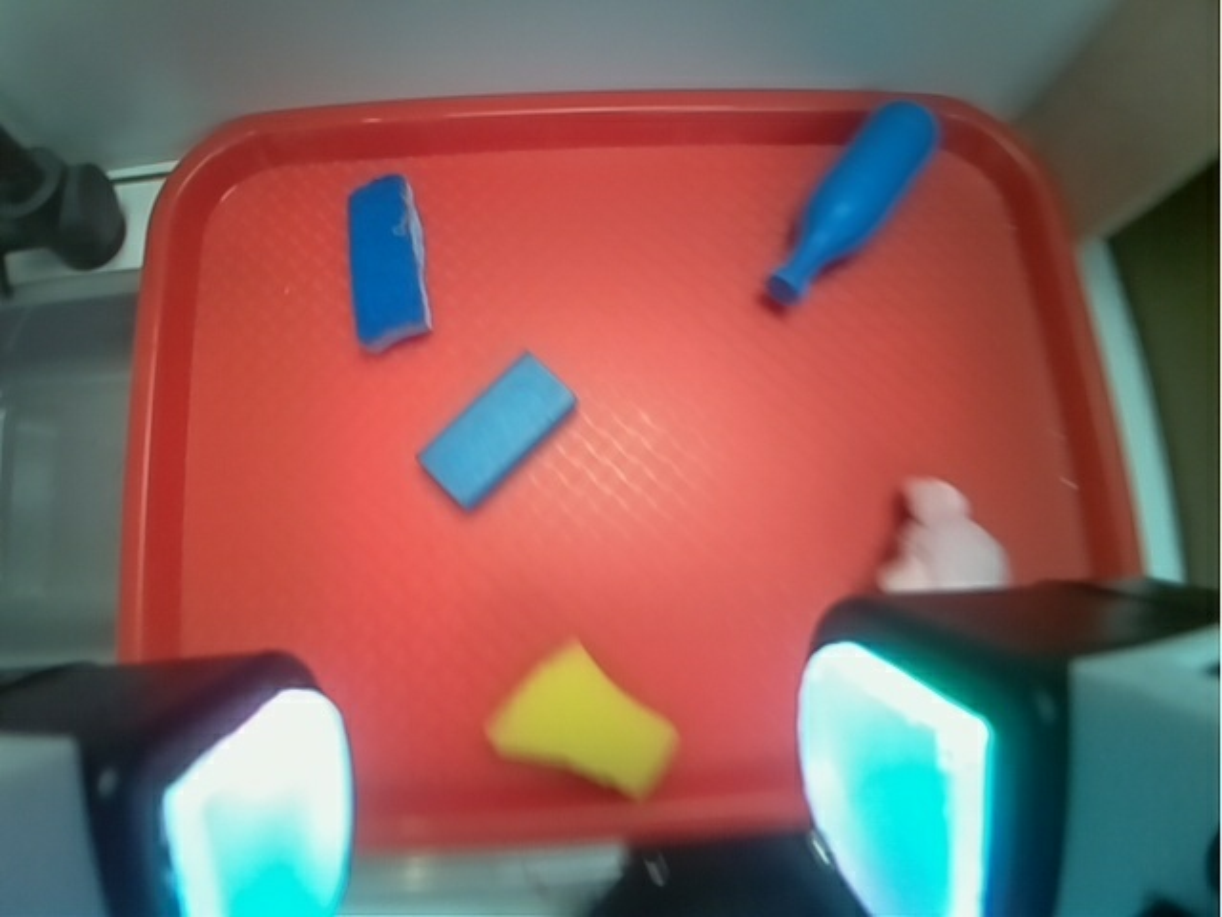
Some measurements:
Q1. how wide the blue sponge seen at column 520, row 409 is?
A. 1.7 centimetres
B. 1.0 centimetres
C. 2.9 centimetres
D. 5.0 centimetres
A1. C

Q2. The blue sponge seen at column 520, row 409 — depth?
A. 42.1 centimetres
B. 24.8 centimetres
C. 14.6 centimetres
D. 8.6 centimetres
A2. B

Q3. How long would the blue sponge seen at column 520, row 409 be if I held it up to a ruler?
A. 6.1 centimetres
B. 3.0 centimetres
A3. A

